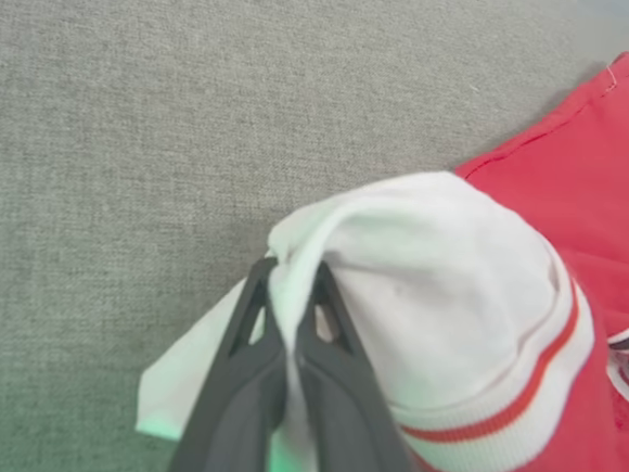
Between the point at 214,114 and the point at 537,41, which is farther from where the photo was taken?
the point at 537,41

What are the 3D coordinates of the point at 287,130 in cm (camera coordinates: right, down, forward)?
(-1.0, -3.7, 18.6)

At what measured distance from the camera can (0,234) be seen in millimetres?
131

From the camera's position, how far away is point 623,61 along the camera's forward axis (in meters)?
0.315

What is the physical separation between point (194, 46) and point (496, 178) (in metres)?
0.126

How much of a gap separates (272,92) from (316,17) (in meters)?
0.058

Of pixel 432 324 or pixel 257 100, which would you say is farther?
pixel 257 100

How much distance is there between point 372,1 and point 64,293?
0.654 feet

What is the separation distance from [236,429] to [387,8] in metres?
0.237

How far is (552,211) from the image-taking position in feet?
0.689

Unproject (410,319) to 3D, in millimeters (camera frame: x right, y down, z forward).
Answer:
(18, 15, 102)

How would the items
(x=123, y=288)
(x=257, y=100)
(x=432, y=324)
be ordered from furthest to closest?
(x=257, y=100), (x=123, y=288), (x=432, y=324)

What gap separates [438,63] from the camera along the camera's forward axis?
246 mm

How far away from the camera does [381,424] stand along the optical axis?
0.067m

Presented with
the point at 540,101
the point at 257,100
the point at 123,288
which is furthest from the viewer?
the point at 540,101

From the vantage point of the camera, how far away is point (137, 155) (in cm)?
15.7

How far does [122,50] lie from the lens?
0.566 ft

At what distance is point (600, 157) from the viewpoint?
252mm

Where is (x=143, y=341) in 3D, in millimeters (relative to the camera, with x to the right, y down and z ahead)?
(-43, 27, 136)

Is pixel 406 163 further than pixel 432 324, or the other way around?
pixel 406 163

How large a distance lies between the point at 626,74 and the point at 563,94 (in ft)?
0.188

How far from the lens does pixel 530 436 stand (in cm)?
10.9

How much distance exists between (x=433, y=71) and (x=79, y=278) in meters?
0.179
